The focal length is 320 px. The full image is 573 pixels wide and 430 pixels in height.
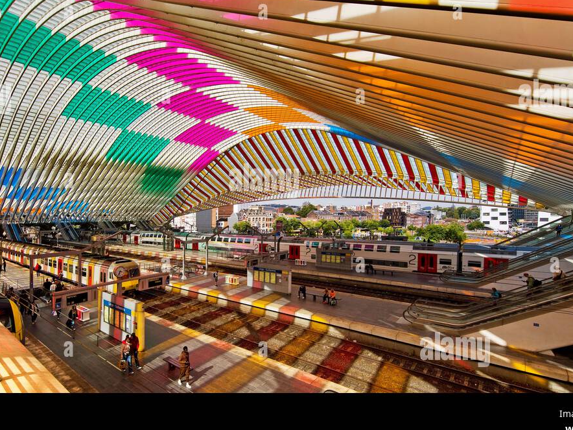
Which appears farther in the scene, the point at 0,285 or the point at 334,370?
the point at 0,285

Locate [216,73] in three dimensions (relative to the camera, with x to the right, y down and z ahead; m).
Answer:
(-6.31, -12.45, 27.55)

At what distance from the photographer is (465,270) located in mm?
26374

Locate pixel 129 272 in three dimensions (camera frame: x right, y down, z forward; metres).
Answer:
(-9.43, 3.45, 18.46)

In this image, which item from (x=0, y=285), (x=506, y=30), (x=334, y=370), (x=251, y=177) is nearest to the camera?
(x=506, y=30)

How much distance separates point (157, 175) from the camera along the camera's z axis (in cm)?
4577

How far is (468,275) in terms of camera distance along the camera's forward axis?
24846mm

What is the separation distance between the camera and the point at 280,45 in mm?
8007

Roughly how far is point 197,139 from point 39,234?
2247 cm

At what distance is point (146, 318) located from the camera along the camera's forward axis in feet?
50.3

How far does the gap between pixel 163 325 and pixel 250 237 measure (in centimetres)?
2187

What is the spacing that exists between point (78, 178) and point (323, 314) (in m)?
33.8

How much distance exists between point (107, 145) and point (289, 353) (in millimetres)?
32790

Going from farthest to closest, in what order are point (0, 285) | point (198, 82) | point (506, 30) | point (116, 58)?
point (198, 82) → point (116, 58) → point (0, 285) → point (506, 30)

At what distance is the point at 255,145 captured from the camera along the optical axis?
49.8 meters

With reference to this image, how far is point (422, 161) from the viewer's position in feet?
130

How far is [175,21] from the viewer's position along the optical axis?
32.8 ft

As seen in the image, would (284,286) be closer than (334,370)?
No

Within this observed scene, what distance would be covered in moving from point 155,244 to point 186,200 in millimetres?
19084

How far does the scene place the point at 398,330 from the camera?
14104mm

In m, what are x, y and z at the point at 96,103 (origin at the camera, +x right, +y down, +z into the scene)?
(-17.68, -10.34, 28.20)

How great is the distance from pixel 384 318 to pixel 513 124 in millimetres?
10402
